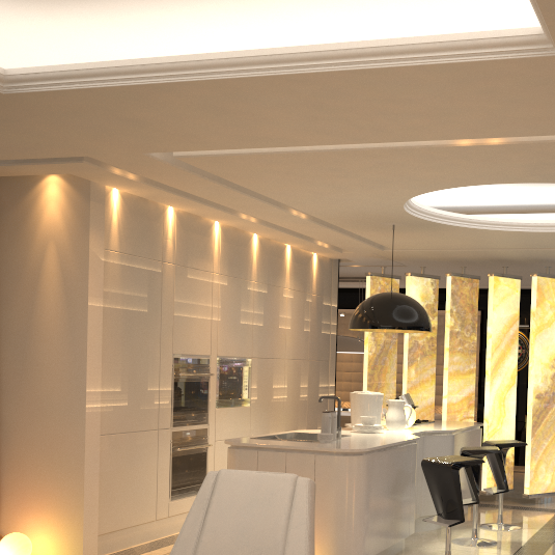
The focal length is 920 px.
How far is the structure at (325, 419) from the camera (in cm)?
669.1
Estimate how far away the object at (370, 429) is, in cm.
749.1
